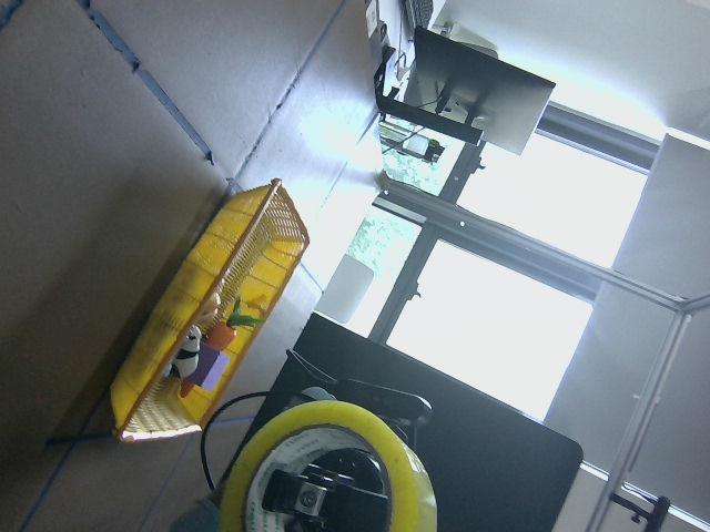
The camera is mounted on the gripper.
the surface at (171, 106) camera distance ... 550 mm.
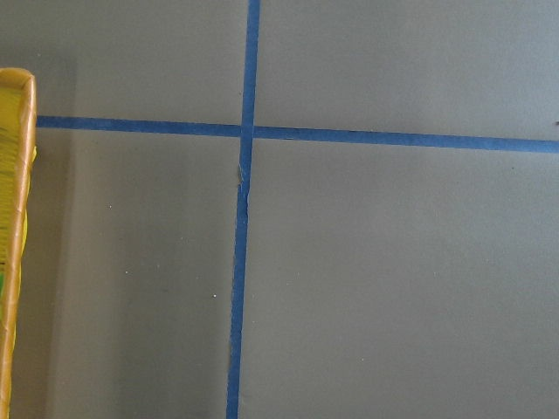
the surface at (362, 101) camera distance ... 341 mm.
